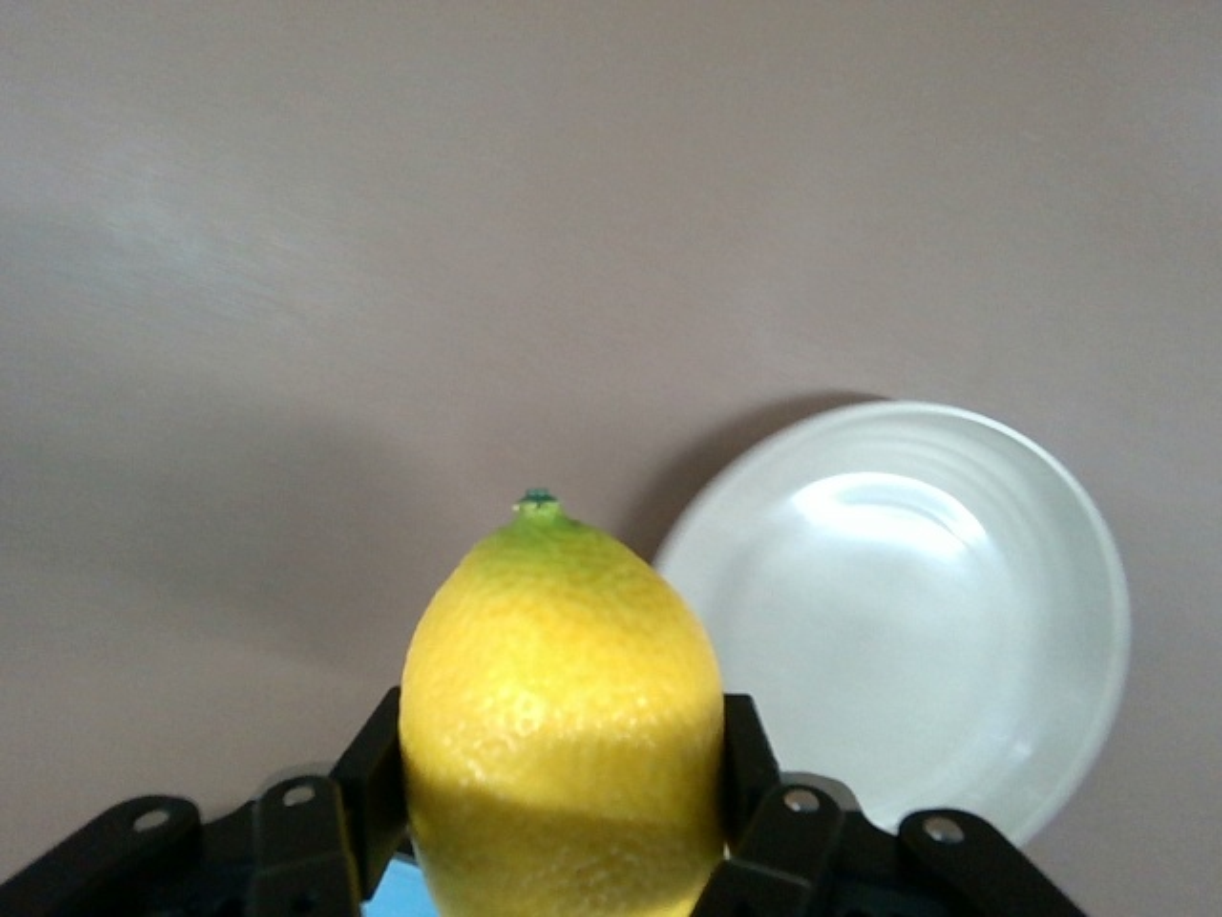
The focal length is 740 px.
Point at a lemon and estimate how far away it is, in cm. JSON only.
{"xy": [562, 702], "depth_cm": 11.8}
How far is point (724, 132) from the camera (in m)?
0.27
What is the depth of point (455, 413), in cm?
26.4
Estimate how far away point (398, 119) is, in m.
0.25
